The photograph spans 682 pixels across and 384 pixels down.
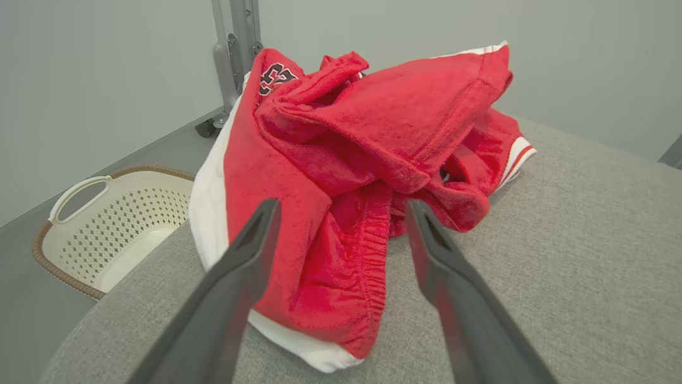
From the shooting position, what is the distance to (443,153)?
0.587 feet

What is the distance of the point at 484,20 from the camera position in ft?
1.937

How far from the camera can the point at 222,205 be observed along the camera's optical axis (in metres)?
0.160

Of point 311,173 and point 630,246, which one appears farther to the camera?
point 630,246

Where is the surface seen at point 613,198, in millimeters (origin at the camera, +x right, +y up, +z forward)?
(236, -5, 266)

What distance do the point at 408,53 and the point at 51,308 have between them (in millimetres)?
823

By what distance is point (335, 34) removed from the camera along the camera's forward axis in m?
0.746

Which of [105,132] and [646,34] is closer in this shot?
[646,34]

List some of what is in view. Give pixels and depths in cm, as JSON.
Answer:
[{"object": "garment", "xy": [292, 177], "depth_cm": 15.1}]

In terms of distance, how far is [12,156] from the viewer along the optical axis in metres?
0.510

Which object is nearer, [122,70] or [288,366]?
[288,366]

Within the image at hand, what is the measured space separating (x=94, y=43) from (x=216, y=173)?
1.973 feet

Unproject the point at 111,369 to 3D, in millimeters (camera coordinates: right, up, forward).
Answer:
(-122, -95, 158)

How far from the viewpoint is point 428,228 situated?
92 mm

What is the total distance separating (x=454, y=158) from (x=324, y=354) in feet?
0.461

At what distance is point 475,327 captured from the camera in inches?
2.53

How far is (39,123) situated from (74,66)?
11.9 cm

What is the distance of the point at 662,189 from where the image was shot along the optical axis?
283 millimetres
